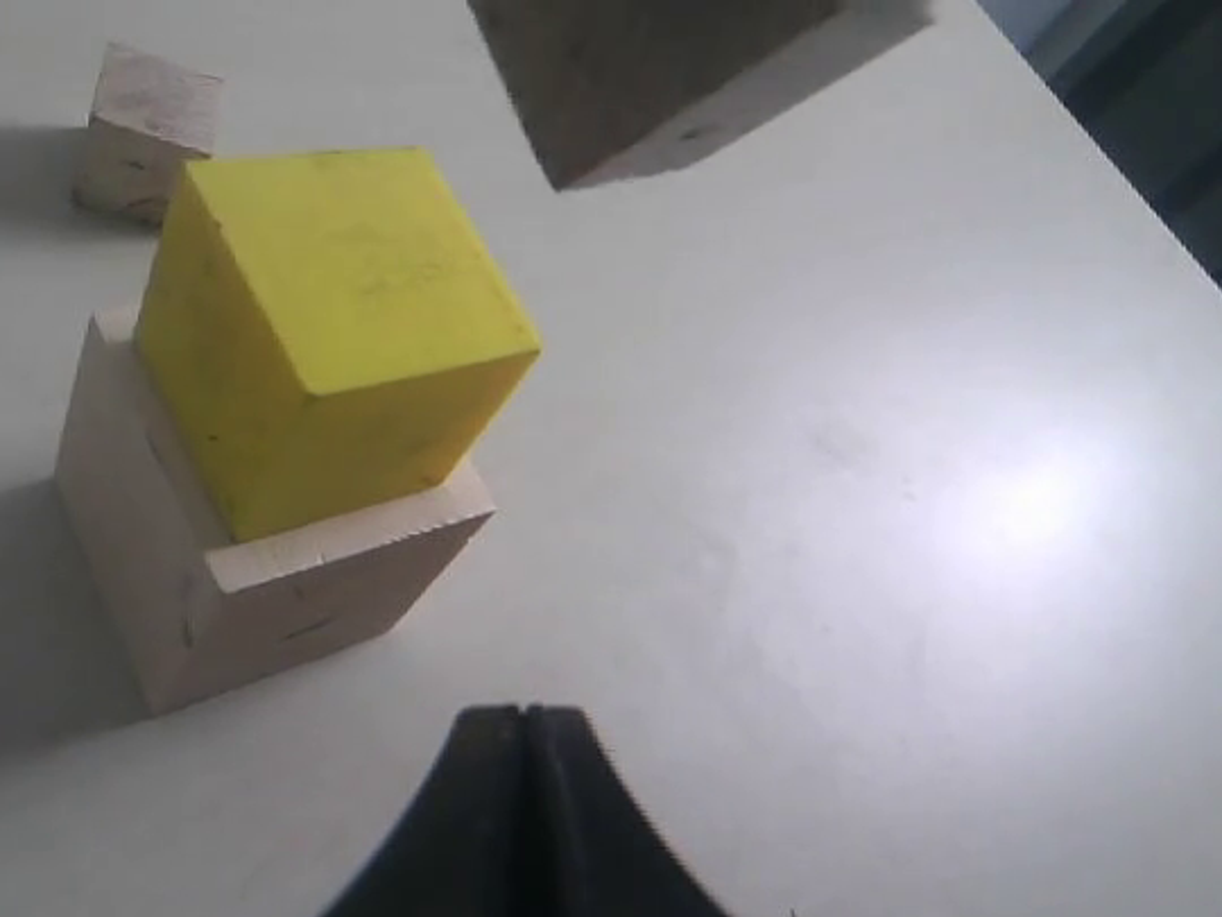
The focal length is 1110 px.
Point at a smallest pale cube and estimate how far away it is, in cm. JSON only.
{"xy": [155, 112], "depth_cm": 36.4}
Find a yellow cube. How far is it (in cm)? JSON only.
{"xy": [336, 338], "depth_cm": 21.7}
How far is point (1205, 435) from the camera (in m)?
0.661
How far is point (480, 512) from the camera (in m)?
0.292
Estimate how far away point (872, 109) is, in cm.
68.4
